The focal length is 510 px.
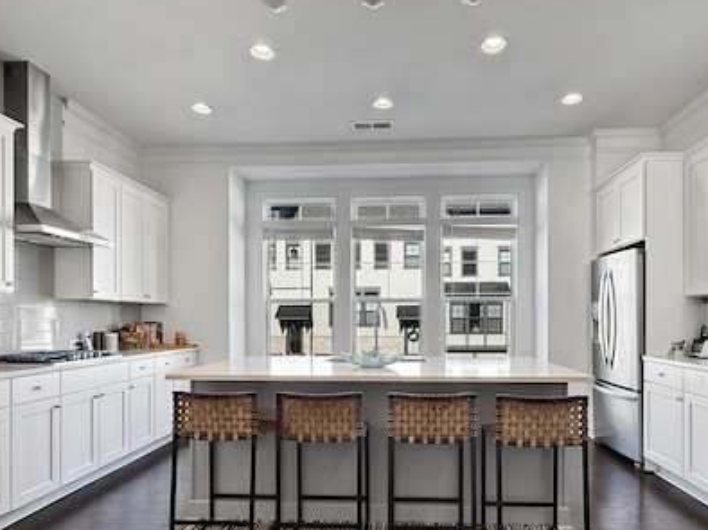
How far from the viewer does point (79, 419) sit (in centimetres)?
355

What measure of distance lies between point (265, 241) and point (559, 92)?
3509mm

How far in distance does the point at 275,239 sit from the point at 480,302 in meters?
2.51

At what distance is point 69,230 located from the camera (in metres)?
3.90

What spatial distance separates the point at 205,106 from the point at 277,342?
269 centimetres

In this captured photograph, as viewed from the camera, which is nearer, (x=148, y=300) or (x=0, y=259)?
(x=0, y=259)

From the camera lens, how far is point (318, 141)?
5505 millimetres

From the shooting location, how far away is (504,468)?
9.12 feet

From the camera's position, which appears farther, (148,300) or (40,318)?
(148,300)

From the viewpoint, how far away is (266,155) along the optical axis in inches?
224

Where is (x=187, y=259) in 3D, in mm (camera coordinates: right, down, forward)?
(-1787, -24, 5675)

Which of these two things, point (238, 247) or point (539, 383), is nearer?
point (539, 383)

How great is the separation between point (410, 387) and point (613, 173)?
3.36 meters

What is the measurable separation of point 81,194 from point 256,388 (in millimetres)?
2460

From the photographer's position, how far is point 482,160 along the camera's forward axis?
5412 millimetres

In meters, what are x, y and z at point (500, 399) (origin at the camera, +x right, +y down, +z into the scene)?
(0.72, 0.67, 2.40)

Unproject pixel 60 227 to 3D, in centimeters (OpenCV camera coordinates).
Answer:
(-209, -24, 382)

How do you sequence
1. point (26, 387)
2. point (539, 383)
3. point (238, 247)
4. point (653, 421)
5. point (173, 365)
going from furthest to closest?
point (238, 247), point (173, 365), point (653, 421), point (26, 387), point (539, 383)

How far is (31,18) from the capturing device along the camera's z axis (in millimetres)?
3420

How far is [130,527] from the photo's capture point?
2.94m

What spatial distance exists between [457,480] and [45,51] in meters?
3.95

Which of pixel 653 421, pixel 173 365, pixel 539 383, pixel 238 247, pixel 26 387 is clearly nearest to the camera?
pixel 539 383

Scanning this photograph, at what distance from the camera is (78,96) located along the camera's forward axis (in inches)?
180
